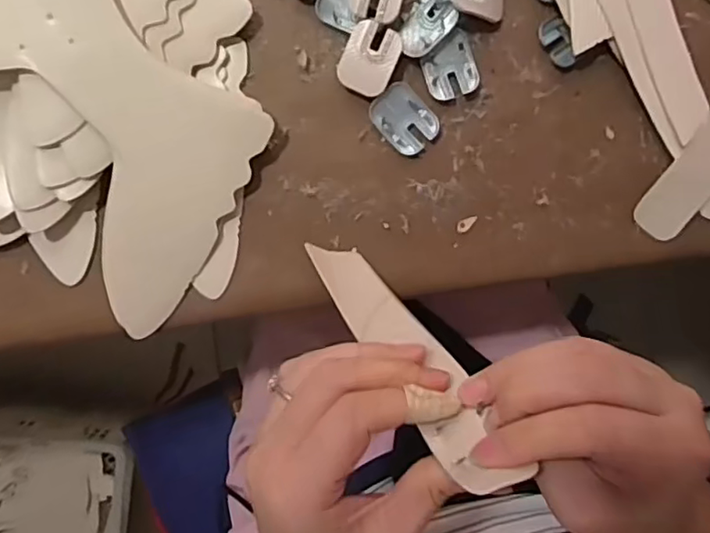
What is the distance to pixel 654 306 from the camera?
1157 millimetres

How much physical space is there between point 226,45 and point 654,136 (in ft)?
0.865

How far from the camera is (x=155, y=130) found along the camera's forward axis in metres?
0.338

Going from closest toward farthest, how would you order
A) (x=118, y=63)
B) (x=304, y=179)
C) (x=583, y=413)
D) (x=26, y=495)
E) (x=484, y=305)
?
(x=583, y=413) < (x=118, y=63) < (x=304, y=179) < (x=484, y=305) < (x=26, y=495)

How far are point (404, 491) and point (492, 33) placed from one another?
26.6 centimetres

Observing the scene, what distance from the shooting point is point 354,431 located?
0.232 metres

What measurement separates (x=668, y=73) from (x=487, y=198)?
0.433ft

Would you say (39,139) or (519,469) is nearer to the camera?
(519,469)

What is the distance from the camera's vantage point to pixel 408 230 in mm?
374

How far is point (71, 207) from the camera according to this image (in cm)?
35.5

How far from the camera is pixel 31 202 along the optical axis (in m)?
0.341

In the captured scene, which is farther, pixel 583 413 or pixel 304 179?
pixel 304 179

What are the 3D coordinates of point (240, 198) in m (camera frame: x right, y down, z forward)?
(-0.068, -0.040, 0.363)

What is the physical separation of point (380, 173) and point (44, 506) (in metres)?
0.916

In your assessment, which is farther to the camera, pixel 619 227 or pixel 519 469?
pixel 619 227

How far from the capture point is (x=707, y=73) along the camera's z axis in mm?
375

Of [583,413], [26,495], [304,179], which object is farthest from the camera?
[26,495]

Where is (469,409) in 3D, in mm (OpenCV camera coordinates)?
(48, 60, 257)

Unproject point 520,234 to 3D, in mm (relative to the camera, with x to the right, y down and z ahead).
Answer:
(103, -20, 379)

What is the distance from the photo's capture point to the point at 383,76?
13.96 inches

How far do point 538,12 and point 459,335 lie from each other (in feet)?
1.008

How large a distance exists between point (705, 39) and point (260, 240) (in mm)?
296

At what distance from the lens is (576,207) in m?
0.380
